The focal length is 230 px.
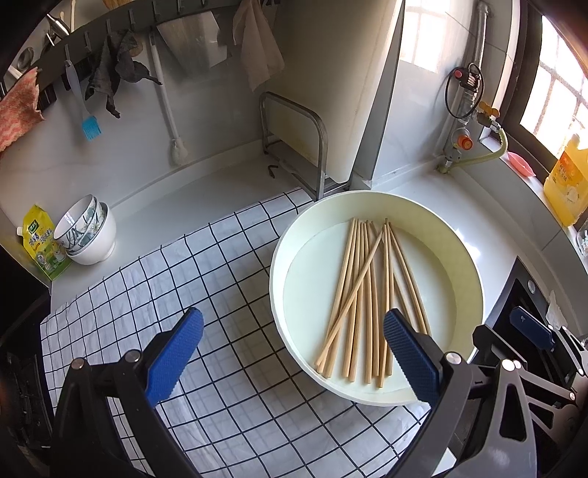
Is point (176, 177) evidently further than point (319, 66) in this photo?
Yes

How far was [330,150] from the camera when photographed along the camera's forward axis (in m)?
0.314

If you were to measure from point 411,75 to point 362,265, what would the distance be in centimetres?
31.0

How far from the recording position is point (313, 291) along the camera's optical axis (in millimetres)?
290

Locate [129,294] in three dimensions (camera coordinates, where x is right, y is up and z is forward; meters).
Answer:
(-0.278, -0.081, 0.302)

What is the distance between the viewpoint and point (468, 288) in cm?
25.1

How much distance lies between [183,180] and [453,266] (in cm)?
55.2

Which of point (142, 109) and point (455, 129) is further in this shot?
point (455, 129)

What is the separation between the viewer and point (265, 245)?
36.0 centimetres

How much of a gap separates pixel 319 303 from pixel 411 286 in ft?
0.440

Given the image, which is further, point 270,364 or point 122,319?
point 122,319

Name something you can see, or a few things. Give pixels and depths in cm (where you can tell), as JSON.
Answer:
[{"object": "white checked cloth", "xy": [154, 279], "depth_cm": 31.9}, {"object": "cutting board", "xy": [331, 85], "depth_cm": 25.7}, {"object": "metal rack", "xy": [294, 140], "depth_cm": 38.4}, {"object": "round cream tray", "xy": [467, 257], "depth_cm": 25.6}, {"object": "yellow packet", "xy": [44, 243]}]

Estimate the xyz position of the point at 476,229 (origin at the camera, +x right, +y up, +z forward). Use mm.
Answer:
(415, 39, 384)

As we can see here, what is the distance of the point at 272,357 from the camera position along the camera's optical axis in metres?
0.264

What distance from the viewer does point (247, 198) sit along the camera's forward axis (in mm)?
428

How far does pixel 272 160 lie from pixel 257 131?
0.080 meters

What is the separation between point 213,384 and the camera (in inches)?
9.44

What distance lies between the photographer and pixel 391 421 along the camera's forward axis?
19.9 cm
